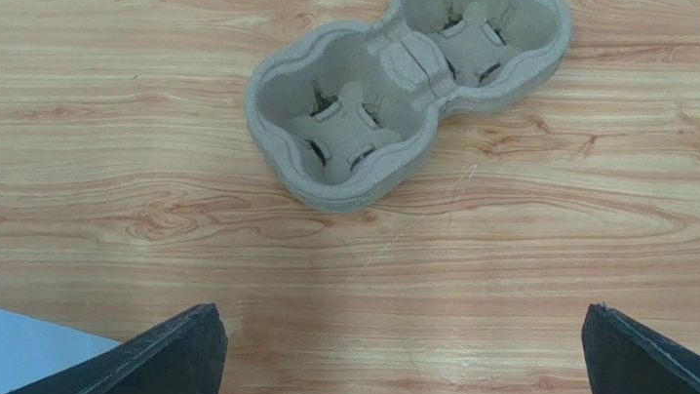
Depth of the spare tray located at (406,68) from the viewer in cm? Roughly is fine. Format: JSON
Answer: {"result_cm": 39}
What's the depth to point (420,365) in cm? Roughly is fine. Format: JSON
Answer: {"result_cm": 40}
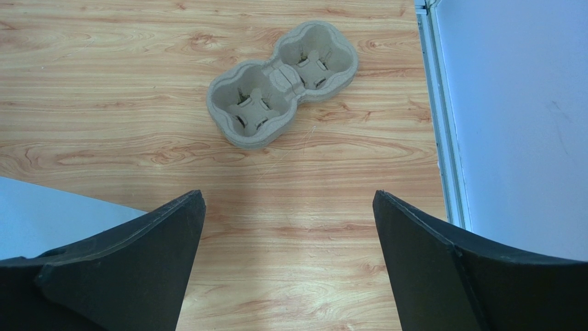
Depth of the grey pulp cup tray located at (283,82) from the viewer in cm? Roughly is fine. Format: JSON
Answer: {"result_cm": 39}
What's the depth to point (172,88) in cm? Roughly is fine. Format: JSON
Answer: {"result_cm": 44}
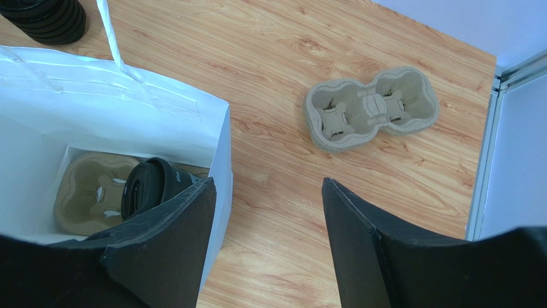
Depth of the takeout coffee located at (151,188) from the viewer in cm? Roughly is fine. Format: JSON
Answer: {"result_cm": 29}
What's the depth to point (242,184) in cm? Roughly is fine. Format: JSON
Answer: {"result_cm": 43}
